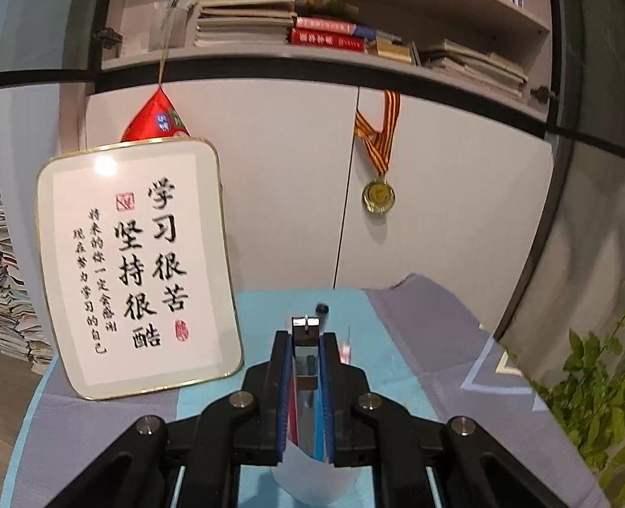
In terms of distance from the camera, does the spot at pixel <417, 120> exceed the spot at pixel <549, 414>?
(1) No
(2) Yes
2
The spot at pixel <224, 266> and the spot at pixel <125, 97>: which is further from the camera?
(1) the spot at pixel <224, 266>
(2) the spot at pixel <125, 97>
2
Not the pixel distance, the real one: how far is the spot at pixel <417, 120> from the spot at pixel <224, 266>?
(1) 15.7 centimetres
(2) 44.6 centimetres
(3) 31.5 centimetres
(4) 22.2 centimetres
2
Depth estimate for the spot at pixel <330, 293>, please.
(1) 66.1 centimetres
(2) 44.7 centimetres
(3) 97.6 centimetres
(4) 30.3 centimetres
2
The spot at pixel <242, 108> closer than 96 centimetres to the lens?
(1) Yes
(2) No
1
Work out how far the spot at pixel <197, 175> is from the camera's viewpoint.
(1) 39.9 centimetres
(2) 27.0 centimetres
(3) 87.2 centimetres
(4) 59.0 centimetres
2
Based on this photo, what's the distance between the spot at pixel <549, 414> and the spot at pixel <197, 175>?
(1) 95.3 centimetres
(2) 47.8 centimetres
2
